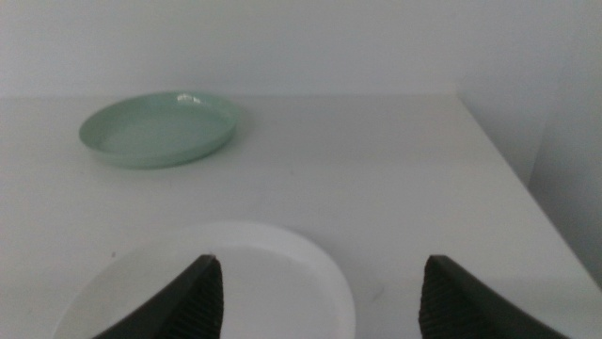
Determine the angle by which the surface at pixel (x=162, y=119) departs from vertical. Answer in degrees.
Roughly 89°.
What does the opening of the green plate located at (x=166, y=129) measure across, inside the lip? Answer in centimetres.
Roughly 18cm.
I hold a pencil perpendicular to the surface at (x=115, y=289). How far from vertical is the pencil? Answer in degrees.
Roughly 27°.
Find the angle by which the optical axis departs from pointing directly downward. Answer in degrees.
Roughly 59°.
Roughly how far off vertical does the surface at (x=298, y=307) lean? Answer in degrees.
Roughly 89°.
